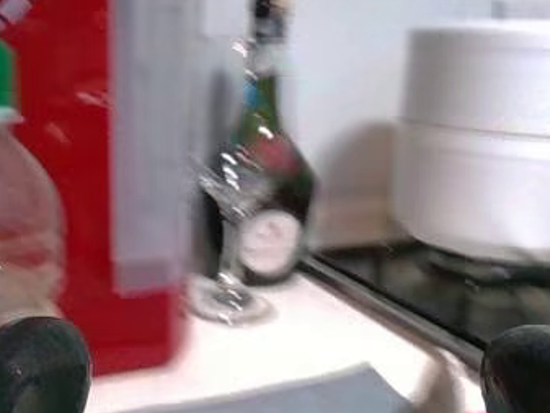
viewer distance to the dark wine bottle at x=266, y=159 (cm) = 51
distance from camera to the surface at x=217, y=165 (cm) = 50
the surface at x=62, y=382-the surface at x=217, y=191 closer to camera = surface at x=62, y=382
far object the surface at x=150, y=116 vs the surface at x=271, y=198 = surface at x=271, y=198
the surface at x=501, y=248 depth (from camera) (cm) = 49
